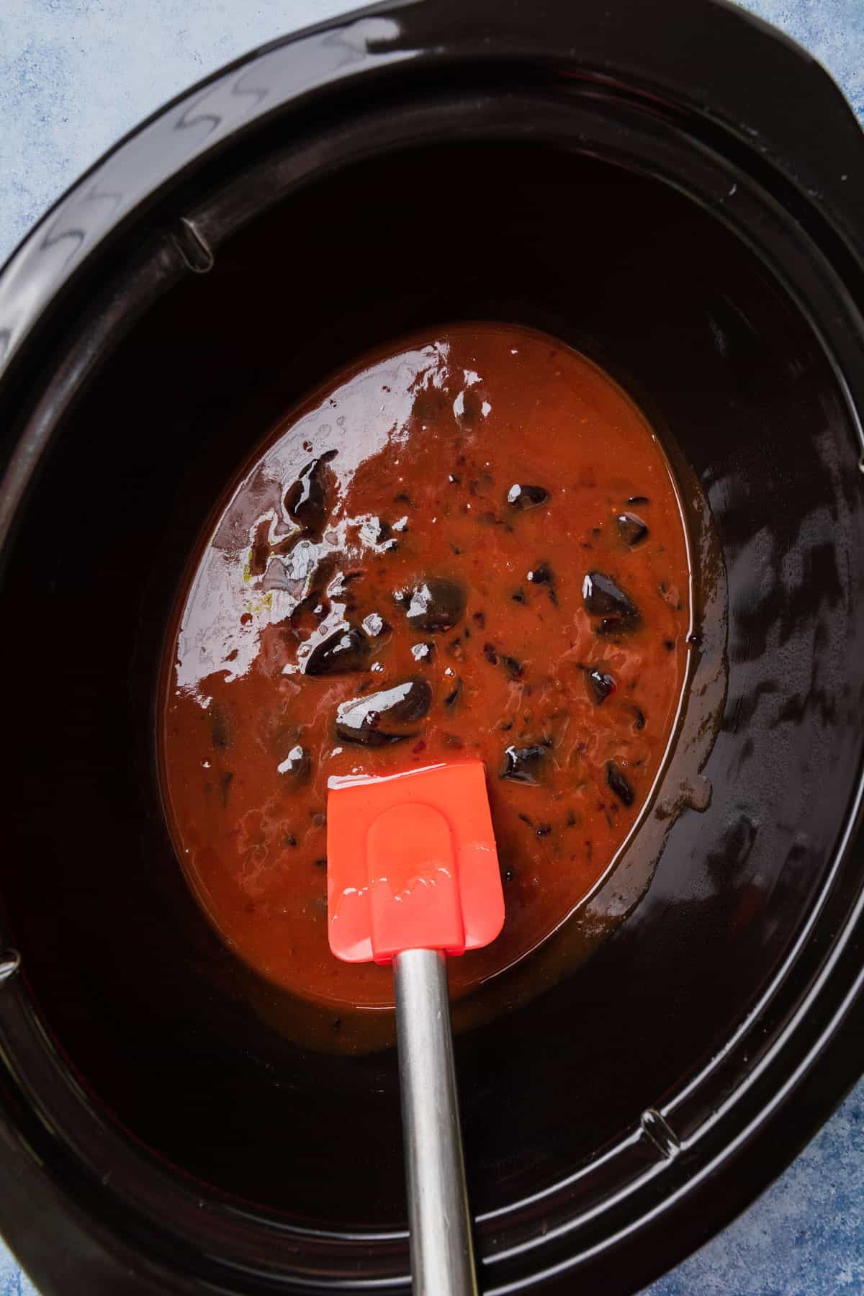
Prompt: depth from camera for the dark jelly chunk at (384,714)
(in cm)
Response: 38.9

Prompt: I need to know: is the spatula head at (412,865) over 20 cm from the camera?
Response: yes

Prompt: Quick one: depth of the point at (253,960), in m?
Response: 0.397

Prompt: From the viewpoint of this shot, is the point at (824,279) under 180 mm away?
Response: no

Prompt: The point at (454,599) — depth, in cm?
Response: 39.2

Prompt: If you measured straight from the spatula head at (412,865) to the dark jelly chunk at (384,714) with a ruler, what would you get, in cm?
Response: 5.6

